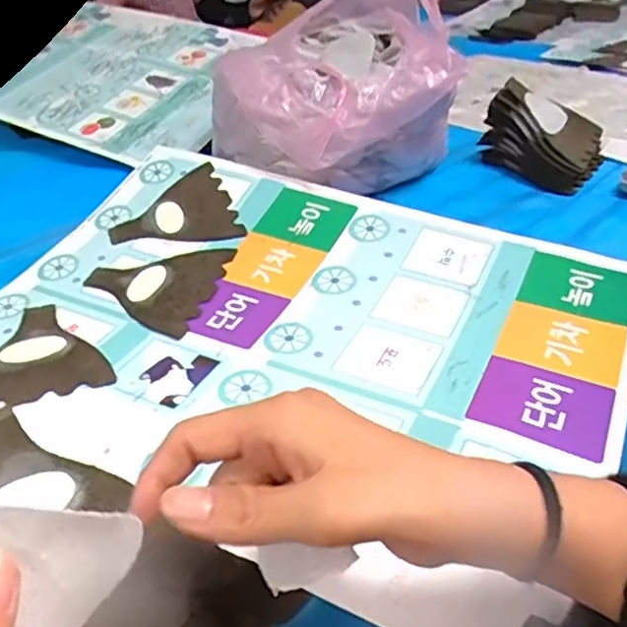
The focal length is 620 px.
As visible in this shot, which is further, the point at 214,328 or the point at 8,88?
the point at 8,88

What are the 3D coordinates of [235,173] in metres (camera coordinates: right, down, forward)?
(-0.086, -0.155, 0.678)

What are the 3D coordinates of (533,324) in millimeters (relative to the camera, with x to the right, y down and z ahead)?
(172, 8, 487)

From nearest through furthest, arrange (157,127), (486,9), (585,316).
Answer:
(585,316) → (157,127) → (486,9)

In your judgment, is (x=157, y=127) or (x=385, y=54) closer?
(x=385, y=54)

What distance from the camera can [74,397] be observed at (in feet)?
1.484

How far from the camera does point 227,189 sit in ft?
2.167

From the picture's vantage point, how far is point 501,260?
552mm

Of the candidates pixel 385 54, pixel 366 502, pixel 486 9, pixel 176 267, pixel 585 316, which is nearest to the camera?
pixel 366 502

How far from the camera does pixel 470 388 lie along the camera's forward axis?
440mm

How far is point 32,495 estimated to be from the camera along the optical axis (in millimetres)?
303

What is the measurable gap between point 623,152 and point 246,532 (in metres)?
0.686

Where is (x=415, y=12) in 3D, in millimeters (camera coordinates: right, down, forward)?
(123, -363, 739)

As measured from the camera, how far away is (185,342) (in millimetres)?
502

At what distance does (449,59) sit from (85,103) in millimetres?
561

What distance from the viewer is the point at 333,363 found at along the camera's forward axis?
473 millimetres

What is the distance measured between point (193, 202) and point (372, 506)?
19.46 inches

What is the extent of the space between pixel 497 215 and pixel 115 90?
25.11 inches

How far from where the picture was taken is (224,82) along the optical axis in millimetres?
682

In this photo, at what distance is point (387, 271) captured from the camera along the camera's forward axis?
1.830 feet

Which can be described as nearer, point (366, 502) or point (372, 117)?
point (366, 502)

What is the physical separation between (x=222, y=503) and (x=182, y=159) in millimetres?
557

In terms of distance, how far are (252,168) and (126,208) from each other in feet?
0.472
